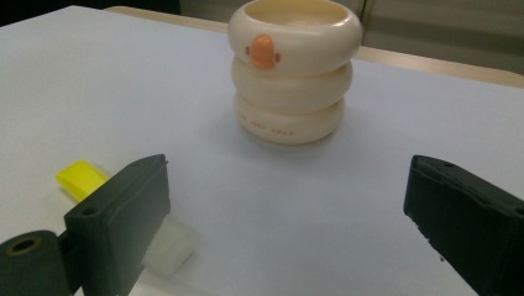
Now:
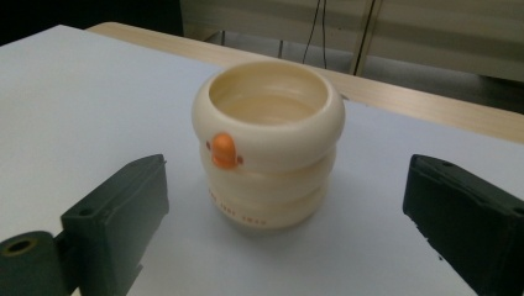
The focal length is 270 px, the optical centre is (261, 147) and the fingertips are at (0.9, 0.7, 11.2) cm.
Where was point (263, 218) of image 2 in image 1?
[291, 129]
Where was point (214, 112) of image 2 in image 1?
[253, 21]
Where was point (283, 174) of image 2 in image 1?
[312, 78]
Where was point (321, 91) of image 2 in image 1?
[341, 12]
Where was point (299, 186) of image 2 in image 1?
[324, 94]
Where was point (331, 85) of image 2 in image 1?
[349, 9]
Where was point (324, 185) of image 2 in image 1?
[342, 104]
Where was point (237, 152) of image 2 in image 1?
[276, 50]
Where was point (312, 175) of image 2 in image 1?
[334, 84]
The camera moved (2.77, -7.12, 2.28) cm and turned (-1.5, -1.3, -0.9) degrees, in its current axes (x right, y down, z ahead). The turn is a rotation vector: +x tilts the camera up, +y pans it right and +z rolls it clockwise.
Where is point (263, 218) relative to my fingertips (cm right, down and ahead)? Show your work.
Same point in image 1: (291, 129)
Lens distortion: small
With the camera's turn undone = (291, 129) rotated by (1.5, 1.3, 0.9) degrees = (298, 122)
Disparity in y = 122 − 218 = -96 px
Pixels from centre = 122 − 147 = -25 px
Depth = (focal length × move down − pixels from centre × move ahead) / disparity = (270 × (-7.12) − (-25) × 2.28) / (-96) = (-1922.4 − (-57)) / (-96) = -1865.4 / (-96) = 19.4 cm
Right of the camera = (x − centre x) × depth / focal length = (263 − 261) × 19.4 / 270 = 0.1 cm
Down from the camera = (y − centre y) × depth / focal length = (218 − 147) × 19.4 / 270 = 5.1 cm
From the fingertips = (right, down, depth) − fingertips = (0.1, 5.1, 19.4) − (0.9, 0.7, 11.2) = (-0.8, 4.4, 8.2) cm
If I closed now, would that point be between the fingertips? no
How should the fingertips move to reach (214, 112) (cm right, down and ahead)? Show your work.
Same point in image 1: (253, 21)
Lens distortion: small
With the camera's turn undone = (253, 21) rotated by (1.5, 1.3, 0.9) degrees = (261, 12)
Disparity in y = 12 − 112 = -100 px
Pixels from centre = 12 − 147 = -135 px
Depth = (focal length × move down − pixels from centre × move ahead) / disparity = (270 × (-7.12) − (-135) × 2.28) / (-100) = (-1922.4 − (-307.8)) / (-100) = -1614.6 / (-100) = 16.1 cm
Right of the camera = (x − centre x) × depth / focal length = (214 − 261) × 16.1 / 270 = -2.8 cm
Down from the camera = (y − centre y) × depth / focal length = (112 − 147) × 16.1 / 270 = -2.1 cm
From the fingertips = (right, down, depth) − fingertips = (-2.8, -2.1, 16.1) − (0.9, 0.7, 11.2) = (-3.7, -2.8, 4.9) cm
If I closed now, would that point be between the fingertips? no
